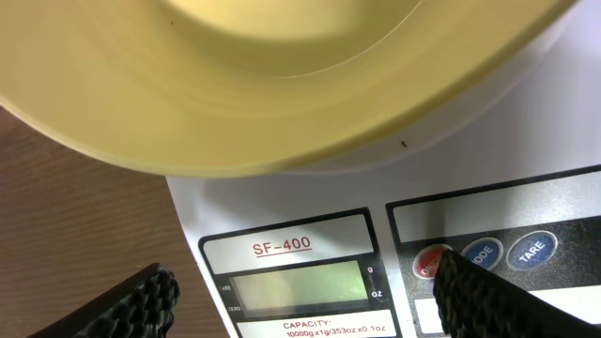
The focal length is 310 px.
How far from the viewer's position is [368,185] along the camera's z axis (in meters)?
0.10

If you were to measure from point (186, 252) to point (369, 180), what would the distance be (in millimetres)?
99

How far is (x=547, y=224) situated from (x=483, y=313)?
4.3 cm

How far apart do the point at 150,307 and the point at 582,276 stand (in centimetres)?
13.1

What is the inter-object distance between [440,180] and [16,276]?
240 mm

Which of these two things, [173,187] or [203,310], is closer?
[173,187]

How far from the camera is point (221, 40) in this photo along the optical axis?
84 mm

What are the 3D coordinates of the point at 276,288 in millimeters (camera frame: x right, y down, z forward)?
(-10, 46, 118)

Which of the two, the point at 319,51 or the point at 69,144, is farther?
the point at 319,51

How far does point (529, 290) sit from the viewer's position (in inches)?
3.87

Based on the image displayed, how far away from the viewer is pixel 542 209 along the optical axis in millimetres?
90

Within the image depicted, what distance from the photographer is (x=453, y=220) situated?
9.6 cm

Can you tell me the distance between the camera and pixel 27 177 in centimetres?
16.4

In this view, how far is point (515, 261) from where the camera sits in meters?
0.10

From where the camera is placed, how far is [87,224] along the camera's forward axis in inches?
6.28

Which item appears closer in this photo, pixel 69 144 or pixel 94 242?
pixel 69 144

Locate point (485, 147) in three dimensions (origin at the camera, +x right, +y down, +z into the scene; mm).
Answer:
(53, -7, 88)

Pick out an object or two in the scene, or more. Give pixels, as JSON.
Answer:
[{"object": "bowl", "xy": [281, 84]}]
